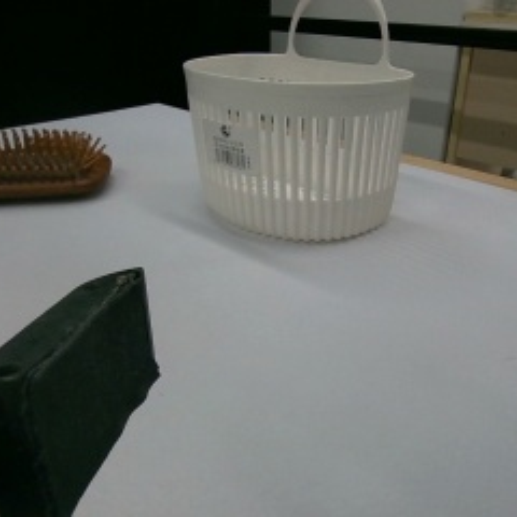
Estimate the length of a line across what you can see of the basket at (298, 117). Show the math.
Real size ≈ 13.9 cm
Opposite edges: (196, 137), (407, 107)
Size in pixels = √((407 - 196)² + (137 - 107)²) = 213 px
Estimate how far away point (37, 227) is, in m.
0.32
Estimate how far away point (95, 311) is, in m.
0.07
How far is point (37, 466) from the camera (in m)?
0.06
